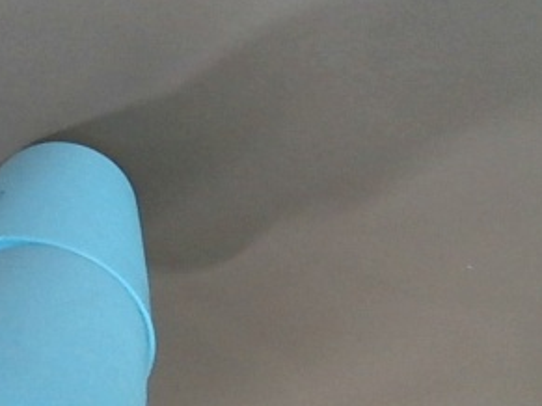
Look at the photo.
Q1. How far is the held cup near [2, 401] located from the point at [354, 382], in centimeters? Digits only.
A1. 23.5

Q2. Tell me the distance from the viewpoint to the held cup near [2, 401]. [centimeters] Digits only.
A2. 12.0

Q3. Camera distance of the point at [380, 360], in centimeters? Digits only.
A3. 32.9

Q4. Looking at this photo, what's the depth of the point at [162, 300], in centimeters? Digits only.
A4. 29.9

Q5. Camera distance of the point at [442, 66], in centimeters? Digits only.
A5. 26.1

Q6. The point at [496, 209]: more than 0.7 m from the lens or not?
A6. No

